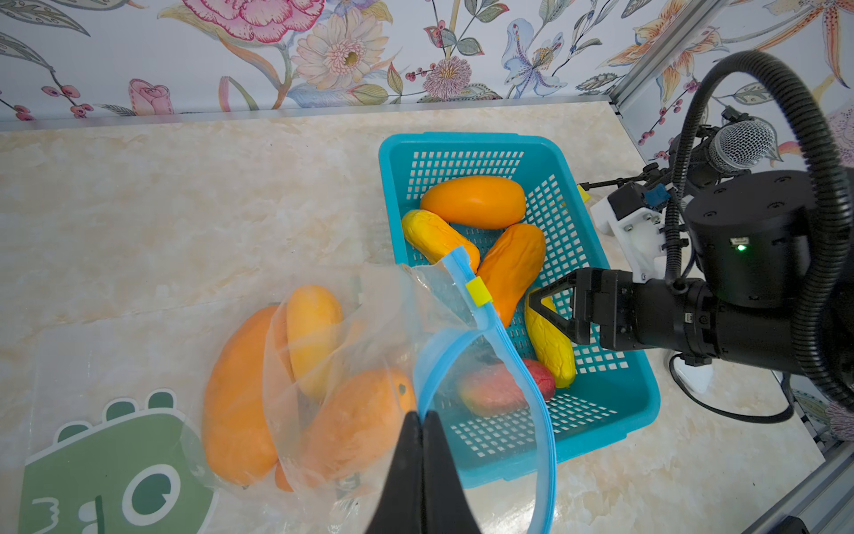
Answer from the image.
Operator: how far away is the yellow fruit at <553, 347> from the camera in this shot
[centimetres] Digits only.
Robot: 37.4
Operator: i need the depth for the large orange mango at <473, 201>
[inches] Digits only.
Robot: 15.4
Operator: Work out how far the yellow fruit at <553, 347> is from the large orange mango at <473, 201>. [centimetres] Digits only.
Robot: 20.0
